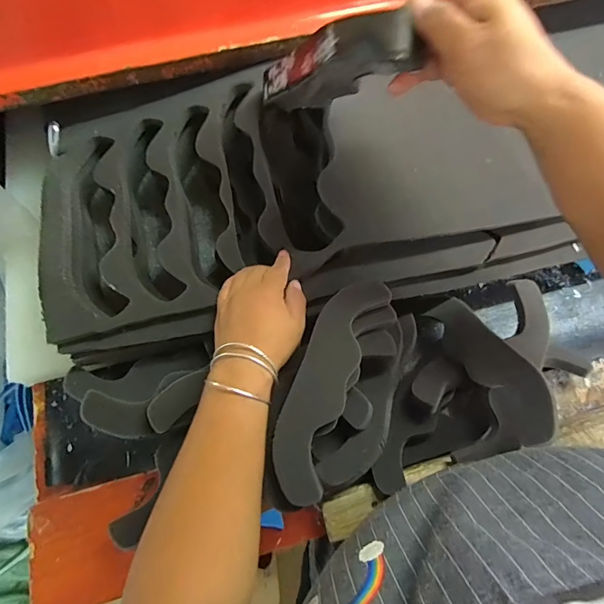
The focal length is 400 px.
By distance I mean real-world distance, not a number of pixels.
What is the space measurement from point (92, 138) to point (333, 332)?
380mm

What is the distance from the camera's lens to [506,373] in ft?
1.252

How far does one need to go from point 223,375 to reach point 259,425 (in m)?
0.054

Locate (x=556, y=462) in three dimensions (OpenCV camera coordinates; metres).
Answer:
(0.160, 0.101, 0.240)

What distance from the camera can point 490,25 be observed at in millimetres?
237

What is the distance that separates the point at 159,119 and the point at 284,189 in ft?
0.579

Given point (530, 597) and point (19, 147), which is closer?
point (530, 597)

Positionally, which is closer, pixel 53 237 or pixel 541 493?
pixel 541 493

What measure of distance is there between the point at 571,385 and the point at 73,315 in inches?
22.24

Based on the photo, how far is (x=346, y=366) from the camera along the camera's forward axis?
1.243ft

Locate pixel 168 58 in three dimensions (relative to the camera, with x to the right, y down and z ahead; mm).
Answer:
(-146, -268, 442)

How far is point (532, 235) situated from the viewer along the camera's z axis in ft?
1.431

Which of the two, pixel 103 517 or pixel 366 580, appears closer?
pixel 366 580

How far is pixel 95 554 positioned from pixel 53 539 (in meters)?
0.046

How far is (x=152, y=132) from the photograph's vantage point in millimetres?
490

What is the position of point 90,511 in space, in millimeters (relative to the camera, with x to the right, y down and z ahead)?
(-228, 228, 447)

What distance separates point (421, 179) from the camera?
42.5cm

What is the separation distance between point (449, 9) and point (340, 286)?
271 millimetres

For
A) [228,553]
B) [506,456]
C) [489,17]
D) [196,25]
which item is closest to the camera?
[489,17]

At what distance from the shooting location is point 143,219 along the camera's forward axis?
0.525m

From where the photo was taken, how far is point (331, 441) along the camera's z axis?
1.344 ft

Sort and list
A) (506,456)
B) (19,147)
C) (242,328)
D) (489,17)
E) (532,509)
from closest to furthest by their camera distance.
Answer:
(532,509) < (489,17) < (506,456) < (242,328) < (19,147)

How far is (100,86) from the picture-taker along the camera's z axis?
0.448m
